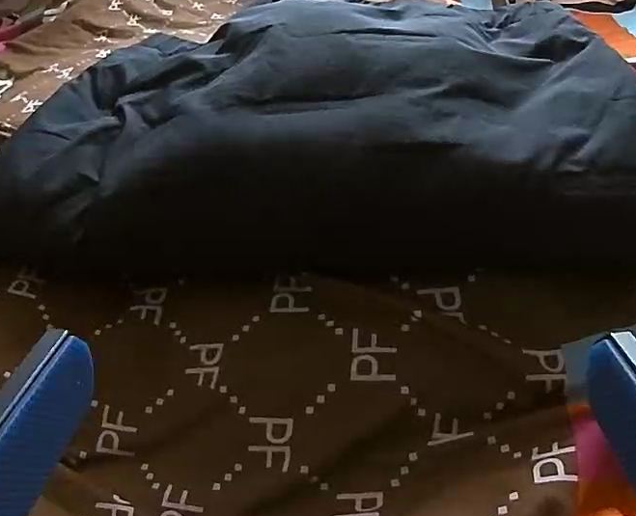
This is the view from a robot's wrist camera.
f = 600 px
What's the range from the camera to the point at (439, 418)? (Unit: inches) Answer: Its depth is about 13.3 inches.
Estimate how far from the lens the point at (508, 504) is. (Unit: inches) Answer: The camera is 10.8 inches from the point at (508, 504).
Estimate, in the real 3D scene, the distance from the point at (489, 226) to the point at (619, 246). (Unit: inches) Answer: ~3.4 inches
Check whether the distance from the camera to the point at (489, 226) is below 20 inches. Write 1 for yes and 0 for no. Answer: 1
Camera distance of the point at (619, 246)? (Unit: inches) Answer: Maybe 13.3 inches.
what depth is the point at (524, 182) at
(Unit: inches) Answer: 13.1 inches.
